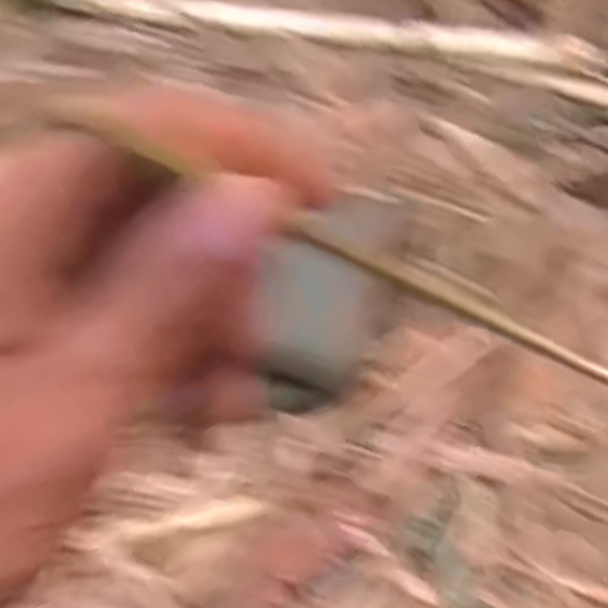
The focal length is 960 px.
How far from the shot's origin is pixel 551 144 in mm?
844

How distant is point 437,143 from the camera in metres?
0.818

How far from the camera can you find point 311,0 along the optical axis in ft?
3.268

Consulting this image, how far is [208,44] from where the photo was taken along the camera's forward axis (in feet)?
2.885

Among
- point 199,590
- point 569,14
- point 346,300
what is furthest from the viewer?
point 569,14

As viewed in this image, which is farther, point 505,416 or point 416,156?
point 416,156

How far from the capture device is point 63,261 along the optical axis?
189mm

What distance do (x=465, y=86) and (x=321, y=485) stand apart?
40.0 centimetres

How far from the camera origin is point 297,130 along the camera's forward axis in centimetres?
83.7

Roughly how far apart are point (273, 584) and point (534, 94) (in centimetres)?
48.7

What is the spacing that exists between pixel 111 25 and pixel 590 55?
44.1cm

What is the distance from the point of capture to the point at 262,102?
84.0cm

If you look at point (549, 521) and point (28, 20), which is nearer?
point (549, 521)

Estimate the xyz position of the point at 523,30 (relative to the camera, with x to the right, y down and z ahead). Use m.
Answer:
(0.202, -0.253, 0.861)

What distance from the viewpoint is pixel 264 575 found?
65.0 cm

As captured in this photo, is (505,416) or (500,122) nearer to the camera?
(505,416)

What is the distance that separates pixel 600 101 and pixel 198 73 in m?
0.357

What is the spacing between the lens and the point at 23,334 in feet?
0.615

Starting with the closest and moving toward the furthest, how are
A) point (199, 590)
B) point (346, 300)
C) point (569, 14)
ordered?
point (199, 590)
point (346, 300)
point (569, 14)

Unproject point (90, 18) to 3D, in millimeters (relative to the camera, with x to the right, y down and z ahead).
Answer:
(-196, -265, 910)

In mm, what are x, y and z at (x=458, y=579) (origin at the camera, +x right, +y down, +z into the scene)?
(105, 186, 643)

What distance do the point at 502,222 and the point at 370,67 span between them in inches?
8.53

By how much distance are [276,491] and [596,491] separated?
0.765 ft
